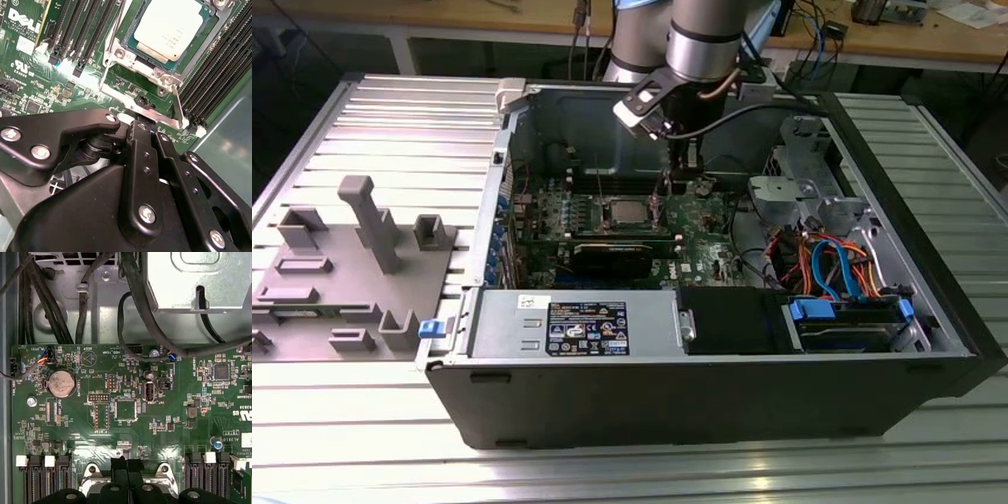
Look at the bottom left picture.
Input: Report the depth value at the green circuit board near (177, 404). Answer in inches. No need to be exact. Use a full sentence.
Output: The camera is separated from the green circuit board near (177, 404) by 8 in.
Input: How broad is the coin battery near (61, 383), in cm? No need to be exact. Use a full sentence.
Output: To grasp the coin battery near (61, 383), the gripper must open about 2 cm.
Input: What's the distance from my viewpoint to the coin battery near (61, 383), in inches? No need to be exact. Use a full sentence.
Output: The z-distance from the camera to the coin battery near (61, 383) is 8 in.
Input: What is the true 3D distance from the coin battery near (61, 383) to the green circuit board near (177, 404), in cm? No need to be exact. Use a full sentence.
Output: The green circuit board near (177, 404) lies at a distance from the coin battery near (61, 383) of about 9 cm.
